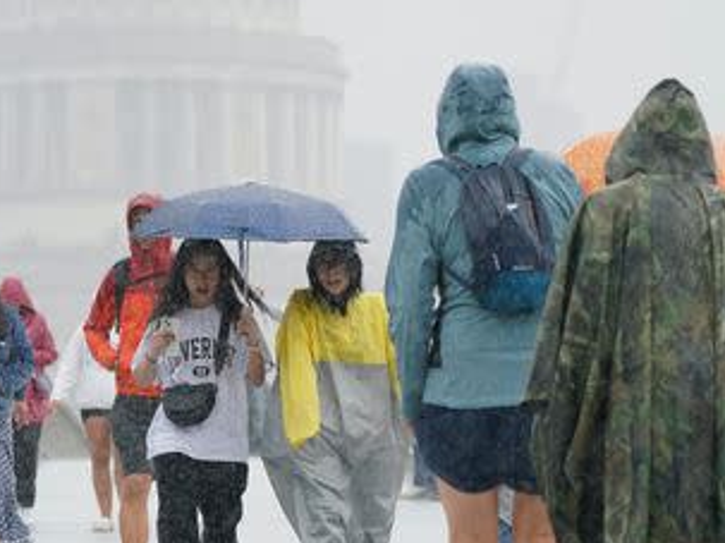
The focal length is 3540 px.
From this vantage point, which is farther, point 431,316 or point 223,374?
point 223,374

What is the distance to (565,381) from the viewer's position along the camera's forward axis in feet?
25.8

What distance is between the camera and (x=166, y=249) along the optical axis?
47.1ft

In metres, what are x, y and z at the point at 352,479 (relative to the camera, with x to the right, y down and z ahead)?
(-0.04, 0.77, 13.04)

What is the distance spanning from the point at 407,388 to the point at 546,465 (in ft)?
3.12

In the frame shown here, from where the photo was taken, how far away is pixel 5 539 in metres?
15.1

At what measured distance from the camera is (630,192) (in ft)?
25.8

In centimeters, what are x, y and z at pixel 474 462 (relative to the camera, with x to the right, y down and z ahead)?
(28, 47, 872)

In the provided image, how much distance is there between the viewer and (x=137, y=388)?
14.3 meters

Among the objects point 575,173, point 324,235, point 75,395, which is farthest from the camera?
point 75,395

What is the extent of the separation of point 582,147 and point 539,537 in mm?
2057

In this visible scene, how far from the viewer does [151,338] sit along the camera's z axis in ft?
42.2

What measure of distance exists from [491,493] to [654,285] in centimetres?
117

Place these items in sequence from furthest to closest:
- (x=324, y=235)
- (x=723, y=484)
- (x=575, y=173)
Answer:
(x=324, y=235), (x=575, y=173), (x=723, y=484)

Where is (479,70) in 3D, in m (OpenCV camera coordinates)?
(0.30, -0.51, 9.02)

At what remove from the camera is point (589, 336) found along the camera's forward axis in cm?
785

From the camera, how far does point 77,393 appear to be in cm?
2033

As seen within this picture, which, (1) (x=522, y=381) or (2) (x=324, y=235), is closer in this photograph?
(1) (x=522, y=381)

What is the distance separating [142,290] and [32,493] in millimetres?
6842

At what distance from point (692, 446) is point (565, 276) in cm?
48

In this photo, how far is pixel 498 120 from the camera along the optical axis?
353 inches

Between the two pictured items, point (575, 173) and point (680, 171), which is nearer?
point (680, 171)

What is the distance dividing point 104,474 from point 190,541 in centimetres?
808
